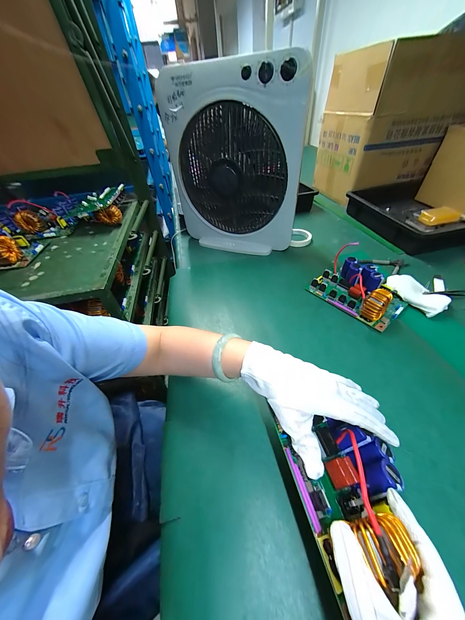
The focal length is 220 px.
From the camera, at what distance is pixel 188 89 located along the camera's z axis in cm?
48.7

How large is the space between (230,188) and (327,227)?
1.378ft

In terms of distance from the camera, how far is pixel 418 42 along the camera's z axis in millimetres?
609

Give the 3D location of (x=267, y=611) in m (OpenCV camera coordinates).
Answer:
(0.036, 0.311, 0.222)

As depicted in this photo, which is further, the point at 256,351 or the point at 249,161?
the point at 249,161

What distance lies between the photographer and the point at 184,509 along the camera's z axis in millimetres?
281

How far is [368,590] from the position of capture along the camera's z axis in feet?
0.517

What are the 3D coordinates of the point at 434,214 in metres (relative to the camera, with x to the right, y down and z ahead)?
(0.699, -0.331, 0.744)

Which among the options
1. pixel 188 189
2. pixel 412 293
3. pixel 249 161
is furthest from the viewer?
pixel 188 189

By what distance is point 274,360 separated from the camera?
0.275 meters

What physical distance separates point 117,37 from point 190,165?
39.1 cm

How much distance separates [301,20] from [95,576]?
2787 mm

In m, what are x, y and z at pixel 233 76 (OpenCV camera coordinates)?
(0.001, -0.483, 0.445)

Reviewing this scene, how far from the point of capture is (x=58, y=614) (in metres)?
0.187

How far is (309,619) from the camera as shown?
21.6 cm

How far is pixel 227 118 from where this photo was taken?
0.510 meters

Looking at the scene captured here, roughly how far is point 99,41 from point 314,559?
106.1 cm

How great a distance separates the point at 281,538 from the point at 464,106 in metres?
1.379

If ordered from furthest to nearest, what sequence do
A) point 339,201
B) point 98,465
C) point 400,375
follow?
point 339,201 > point 400,375 > point 98,465

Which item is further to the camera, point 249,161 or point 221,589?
point 249,161

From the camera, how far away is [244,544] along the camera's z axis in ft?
0.838

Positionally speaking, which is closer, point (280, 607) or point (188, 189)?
point (280, 607)

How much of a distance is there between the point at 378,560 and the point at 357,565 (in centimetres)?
1.9
